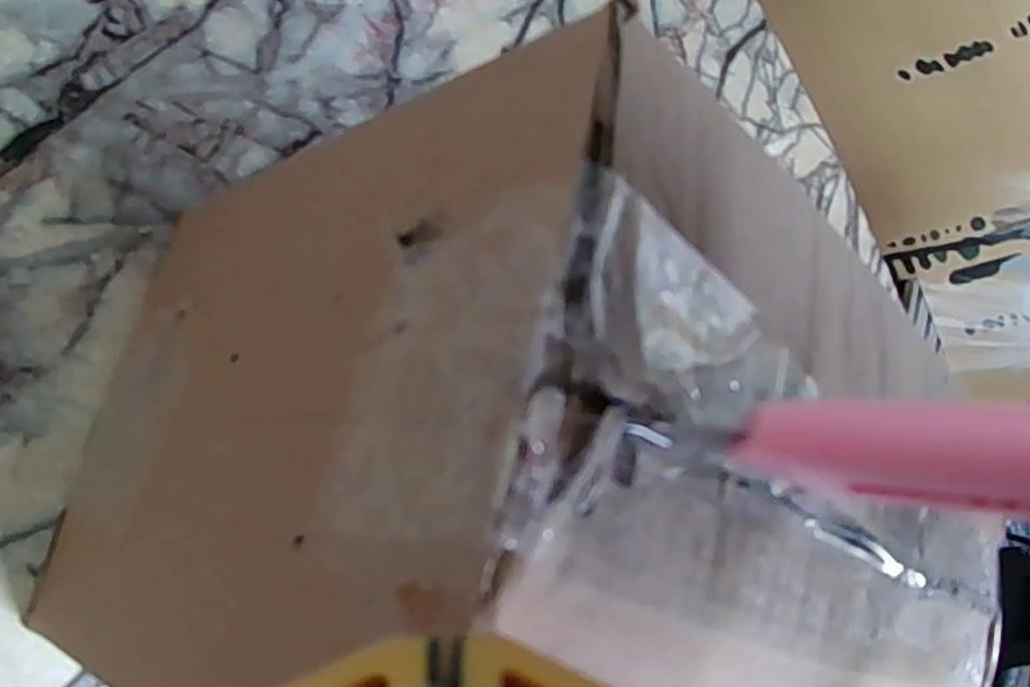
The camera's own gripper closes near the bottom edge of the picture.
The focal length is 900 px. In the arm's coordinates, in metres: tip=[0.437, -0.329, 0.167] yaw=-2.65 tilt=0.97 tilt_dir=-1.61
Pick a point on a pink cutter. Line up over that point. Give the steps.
Pink cutter: pixel (936, 449)
Going straight down, the gripper lands at: (211, 598)
Error right in the image ≈ 0.035 m
Error up in the image ≈ 0.017 m
Image right, in the arm's axes = (cos(yaw), sin(yaw)) = (cos(-2.65), sin(-2.65)) = (-0.882, -0.472)
Image up, in the arm's axes = (-sin(yaw), cos(yaw)) = (0.472, -0.882)
Move = error right · image right + error up · image up = 0.035 · (-0.882, -0.472) + 0.017 · (0.472, -0.882) = (-0.023, -0.032) m
New position = tip + move = (0.437, -0.329) + (-0.023, -0.032) = (0.414, -0.361) m
Length of the move = √((-0.023)² + (-0.032)²) = 0.039 m
Lined up already (within 0.02 m)? 0.039 ≥ 0.02, so no
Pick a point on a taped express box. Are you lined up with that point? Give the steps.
Taped express box: pixel (296, 426)
Going straight down, the gripper lands at: (211, 598)
Error right in the image ≈ 0.012 m
Error up in the image ≈ 0.029 m
Image right, in the arm's axes = (cos(yaw), sin(yaw)) = (cos(-2.65), sin(-2.65)) = (-0.882, -0.472)
Image up, in the arm's axes = (-sin(yaw), cos(yaw)) = (0.472, -0.882)
Move = error right · image right + error up · image up = 0.012 · (-0.882, -0.472) + 0.029 · (0.472, -0.882) = (0.003, -0.031) m
New position = tip + move = (0.437, -0.329) + (0.003, -0.031) = (0.440, -0.360) m
Length of the move = √(0.003² + (-0.031)²) = 0.031 m
Lined up (within 0.02 m)? 0.031 ≥ 0.02, so no
